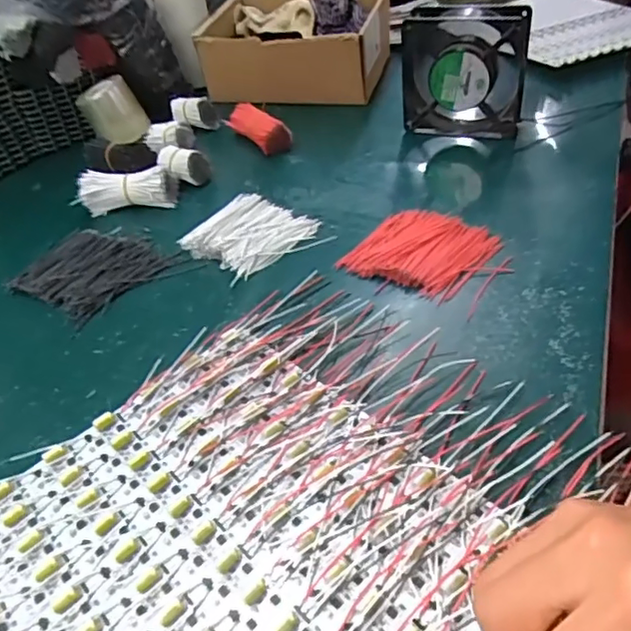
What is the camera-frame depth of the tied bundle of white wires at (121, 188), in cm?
56.7
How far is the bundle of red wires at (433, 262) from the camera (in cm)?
46.9
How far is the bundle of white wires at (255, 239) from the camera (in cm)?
51.3
